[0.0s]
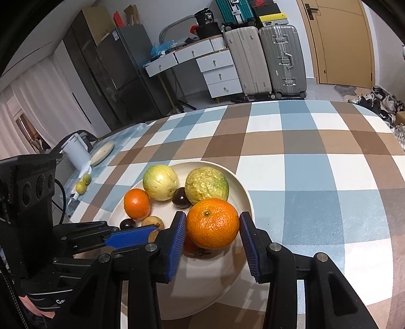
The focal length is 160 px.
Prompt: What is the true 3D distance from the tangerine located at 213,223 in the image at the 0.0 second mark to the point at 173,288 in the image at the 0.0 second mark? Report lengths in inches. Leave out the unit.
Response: 3.6

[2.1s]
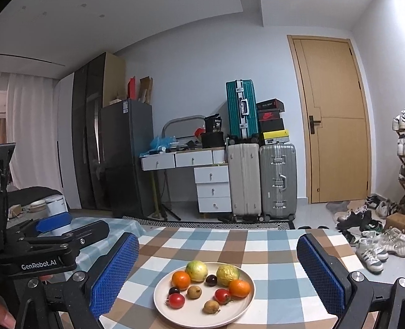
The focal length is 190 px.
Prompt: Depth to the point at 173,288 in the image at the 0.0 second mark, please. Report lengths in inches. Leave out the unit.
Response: 4.9

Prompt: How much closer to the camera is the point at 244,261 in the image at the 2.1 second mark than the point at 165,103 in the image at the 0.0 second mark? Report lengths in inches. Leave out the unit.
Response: 62.6

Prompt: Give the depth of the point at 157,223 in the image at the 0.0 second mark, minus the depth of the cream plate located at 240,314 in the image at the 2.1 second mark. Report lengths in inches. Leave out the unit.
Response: -2.5

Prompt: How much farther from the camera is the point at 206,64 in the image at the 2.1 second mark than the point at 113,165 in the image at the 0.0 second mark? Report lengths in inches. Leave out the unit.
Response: 75.6

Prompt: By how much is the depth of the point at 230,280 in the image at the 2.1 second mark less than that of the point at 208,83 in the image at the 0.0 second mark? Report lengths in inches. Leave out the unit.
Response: 48.5

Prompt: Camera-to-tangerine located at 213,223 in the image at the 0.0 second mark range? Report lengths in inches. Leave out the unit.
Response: 4.2

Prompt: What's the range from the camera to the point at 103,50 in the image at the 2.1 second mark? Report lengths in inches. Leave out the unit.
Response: 95.7

